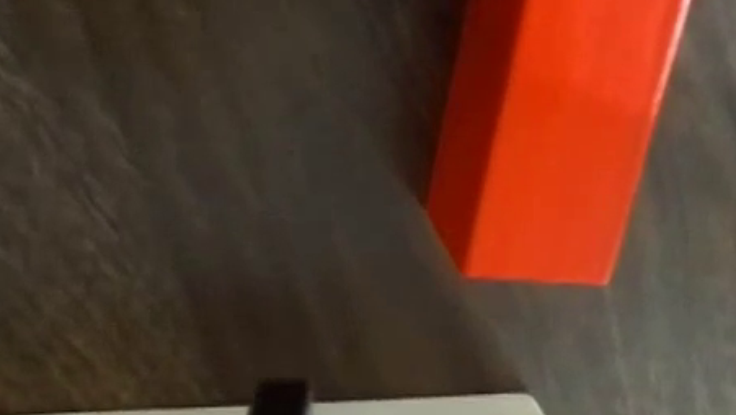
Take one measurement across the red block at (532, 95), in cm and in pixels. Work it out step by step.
Real size ≈ 3.7 cm
Endpoints: (452, 77), (653, 122)
Apparent size = √((653 − 452)² + (122 − 77)²) = 206 px
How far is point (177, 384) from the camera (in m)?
0.24
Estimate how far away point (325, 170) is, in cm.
22.7
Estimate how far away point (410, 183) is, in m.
0.23
